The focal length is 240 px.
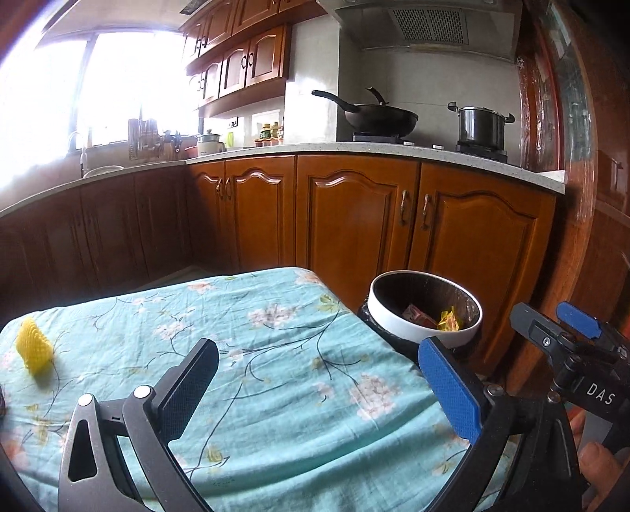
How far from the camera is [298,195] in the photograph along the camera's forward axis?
2.782 ft

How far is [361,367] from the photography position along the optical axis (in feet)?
0.733

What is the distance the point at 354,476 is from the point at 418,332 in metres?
0.190

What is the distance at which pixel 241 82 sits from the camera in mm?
1260

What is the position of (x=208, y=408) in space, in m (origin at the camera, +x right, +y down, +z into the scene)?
(-0.094, 0.120, 0.168)

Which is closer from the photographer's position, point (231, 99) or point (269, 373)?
point (269, 373)

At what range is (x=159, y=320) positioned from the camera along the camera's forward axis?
265 millimetres

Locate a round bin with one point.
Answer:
[425, 311]

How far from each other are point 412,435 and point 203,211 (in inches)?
55.03

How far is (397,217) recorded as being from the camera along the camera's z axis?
653 mm

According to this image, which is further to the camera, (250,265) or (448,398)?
(250,265)

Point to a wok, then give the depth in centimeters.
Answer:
[378, 116], 75.1 centimeters

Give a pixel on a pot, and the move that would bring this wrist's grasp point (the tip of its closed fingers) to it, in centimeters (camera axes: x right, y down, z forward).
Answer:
[480,124], offset (52.5, -49.3, 45.6)

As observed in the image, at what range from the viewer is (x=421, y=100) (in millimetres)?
920

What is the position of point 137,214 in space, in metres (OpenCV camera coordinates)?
(-1.008, -0.279, 1.079)

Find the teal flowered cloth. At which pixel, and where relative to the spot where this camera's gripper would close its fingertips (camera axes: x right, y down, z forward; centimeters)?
[276,355], offset (-4.5, 5.7, 10.9)

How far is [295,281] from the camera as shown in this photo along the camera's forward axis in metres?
0.377

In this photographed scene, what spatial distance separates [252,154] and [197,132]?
1340 mm

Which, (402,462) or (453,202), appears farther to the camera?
(453,202)

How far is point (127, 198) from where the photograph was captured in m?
1.007

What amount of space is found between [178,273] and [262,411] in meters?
1.436

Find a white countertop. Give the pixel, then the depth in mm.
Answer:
(394, 152), 598 mm
